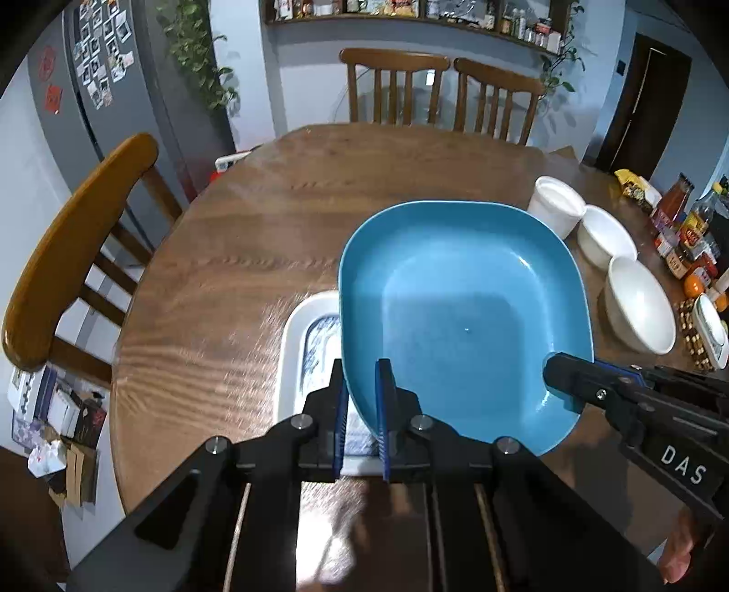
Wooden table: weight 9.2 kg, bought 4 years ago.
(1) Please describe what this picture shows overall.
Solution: A black gripper holds a blue plate above a brown wooden table. A white plate with a patterned middle lies on the table, with white bowls, bottles and jars along the right side. Wooden chairs stand around the table, and a grey fridge covered in small pictures is at the back left.
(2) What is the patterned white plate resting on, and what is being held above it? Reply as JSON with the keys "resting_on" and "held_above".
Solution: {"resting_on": "wooden table", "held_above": "blue plate"}
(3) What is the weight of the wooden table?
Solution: 9.2 kg
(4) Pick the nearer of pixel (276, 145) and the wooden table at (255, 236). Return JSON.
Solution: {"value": "wooden table at (255, 236)"}
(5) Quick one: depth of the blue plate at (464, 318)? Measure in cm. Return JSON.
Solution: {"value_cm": 13.8}
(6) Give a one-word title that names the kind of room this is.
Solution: Kitchen
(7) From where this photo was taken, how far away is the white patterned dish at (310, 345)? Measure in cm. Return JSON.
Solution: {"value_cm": 22.4}
